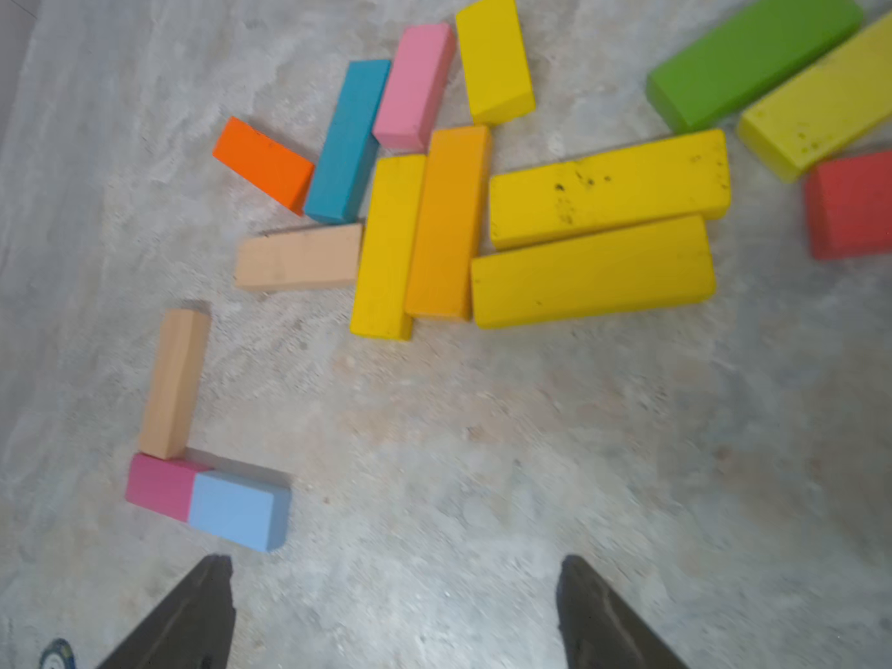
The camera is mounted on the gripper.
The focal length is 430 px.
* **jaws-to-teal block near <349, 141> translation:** 3 cm left / 6 cm up / 21 cm forward.
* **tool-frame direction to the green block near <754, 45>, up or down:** Up.
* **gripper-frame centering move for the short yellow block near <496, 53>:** 5 cm right / 10 cm up.
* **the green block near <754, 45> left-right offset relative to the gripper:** 14 cm right.
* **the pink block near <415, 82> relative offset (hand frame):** 1 cm right / 9 cm up / 21 cm forward.
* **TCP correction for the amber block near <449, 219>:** 3 cm right / 4 cm up.
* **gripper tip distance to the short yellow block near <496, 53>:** 22 cm.
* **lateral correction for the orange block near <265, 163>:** Left.
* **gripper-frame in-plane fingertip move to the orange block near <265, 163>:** 8 cm left / 5 cm up.
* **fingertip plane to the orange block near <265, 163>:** 23 cm.
